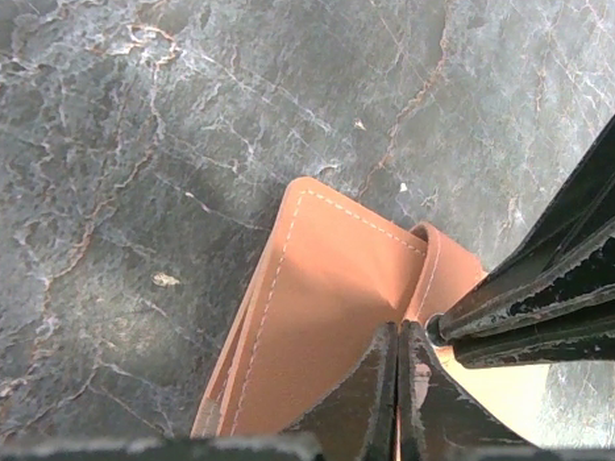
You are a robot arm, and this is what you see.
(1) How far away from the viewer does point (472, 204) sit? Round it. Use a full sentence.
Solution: From the viewpoint of this photo, point (472, 204) is 8 inches away.
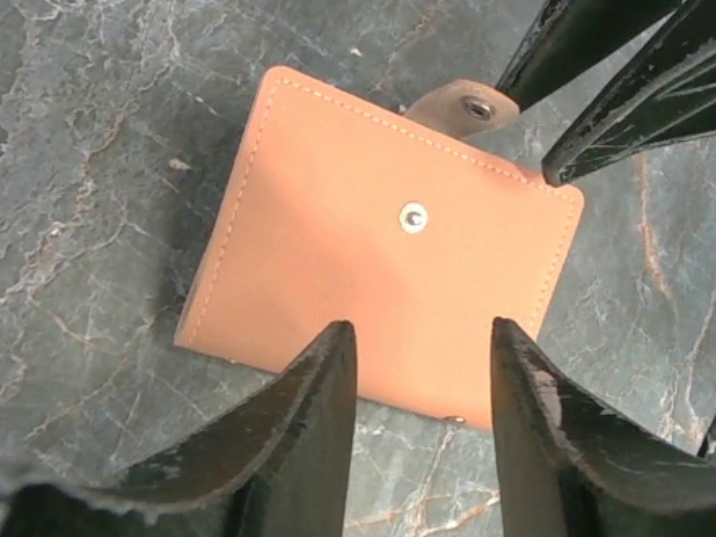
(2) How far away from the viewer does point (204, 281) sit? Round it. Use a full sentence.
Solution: From the viewpoint of this photo, point (204, 281) is 7 inches away.
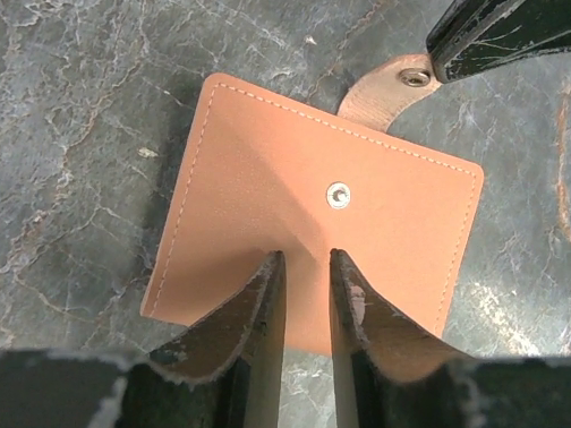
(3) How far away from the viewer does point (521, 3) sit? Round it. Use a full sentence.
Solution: From the viewpoint of this photo, point (521, 3) is 5 inches away.
